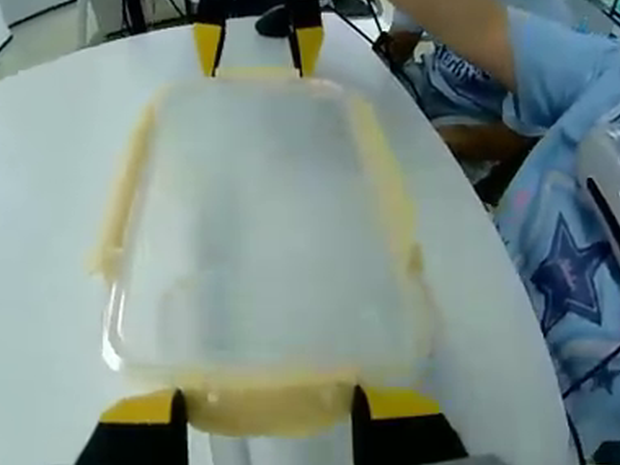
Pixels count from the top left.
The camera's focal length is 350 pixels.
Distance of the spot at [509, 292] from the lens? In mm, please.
The camera is 241 millimeters from the spot at [509, 292].
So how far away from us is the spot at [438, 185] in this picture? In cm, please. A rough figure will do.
The camera is 30 centimeters from the spot at [438, 185].
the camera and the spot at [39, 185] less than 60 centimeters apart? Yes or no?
yes
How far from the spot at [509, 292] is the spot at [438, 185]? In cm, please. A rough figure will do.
About 12 centimeters, straight-line.
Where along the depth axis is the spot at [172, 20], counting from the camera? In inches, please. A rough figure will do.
Around 76 inches.
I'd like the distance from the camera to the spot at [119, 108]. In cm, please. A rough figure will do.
I'd say 34 centimeters.
